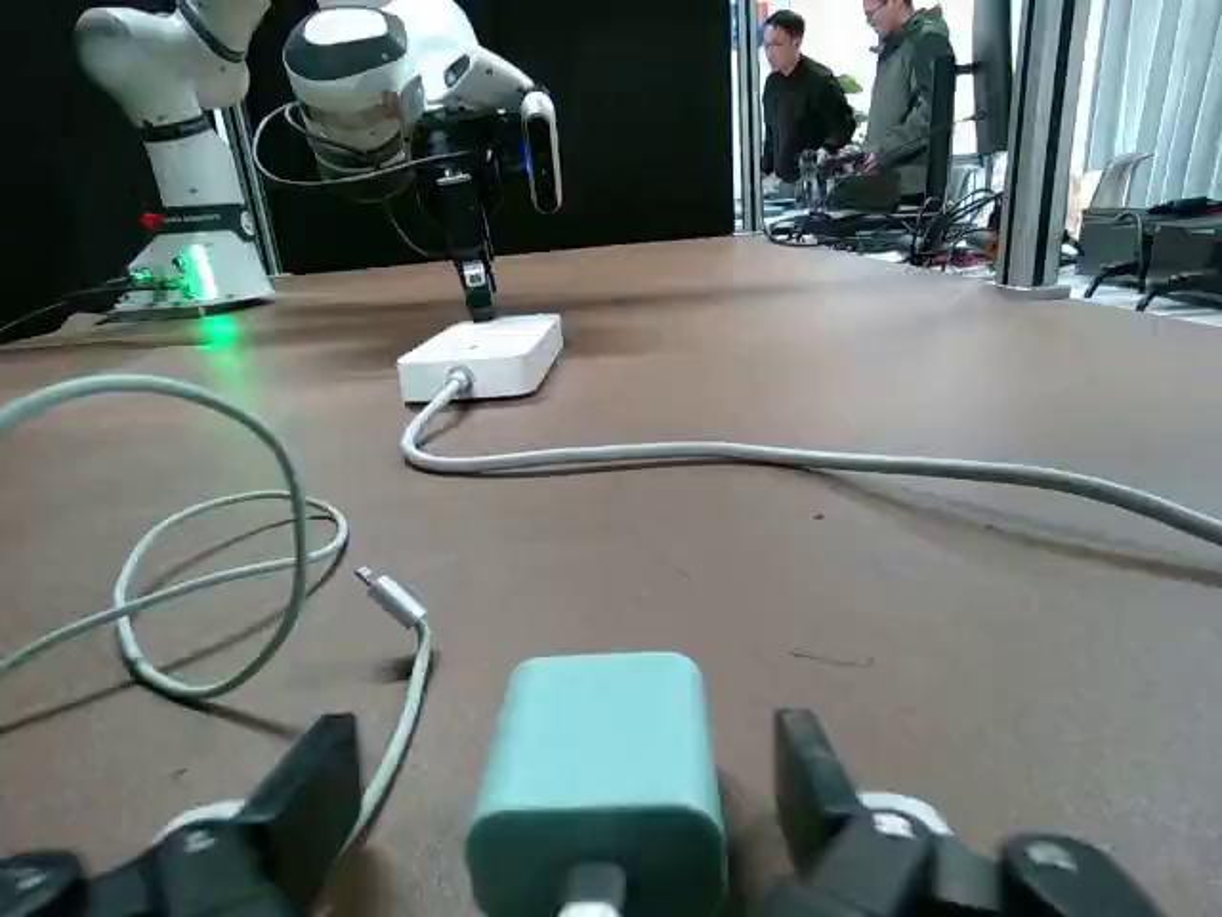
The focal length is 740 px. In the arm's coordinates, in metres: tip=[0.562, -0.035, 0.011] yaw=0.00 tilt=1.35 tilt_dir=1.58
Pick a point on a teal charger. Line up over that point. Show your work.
Teal charger: pixel (594, 751)
Where the gripper would land: (573, 720)
Error right in the picture ≈ 0.006 m
Error up in the picture ≈ -0.025 m
Picture right, in the arm's axes = (cos(yaw), sin(yaw)) = (cos(0.00), sin(0.00)) = (1.000, 0.000)
Picture up, in the arm's axes = (-sin(yaw), cos(yaw)) = (0.000, 1.000)
Move = error right · picture right + error up · picture up = 0.006 · (1.000, 0.000) + (-0.025) · (0.000, 1.000) = (0.006, -0.025) m
Target = tip + move = (0.562, -0.035) + (0.006, -0.025) = (0.568, -0.060) m
Length of the move = √(0.006² + (-0.025)²) = 0.026 m
Lined up already (within 0.02 m)? 0.026 ≥ 0.02, so no
